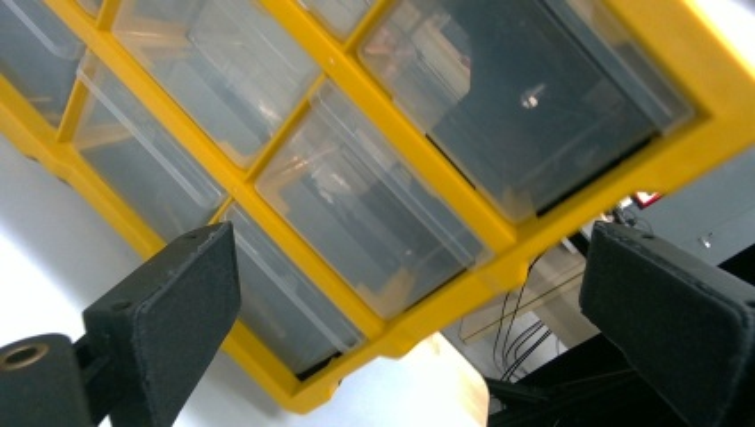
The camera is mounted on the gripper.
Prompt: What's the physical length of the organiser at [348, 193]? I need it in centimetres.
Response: 11.0 cm

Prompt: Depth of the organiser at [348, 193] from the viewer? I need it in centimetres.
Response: 20.6 cm

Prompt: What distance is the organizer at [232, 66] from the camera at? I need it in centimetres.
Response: 20.4 cm

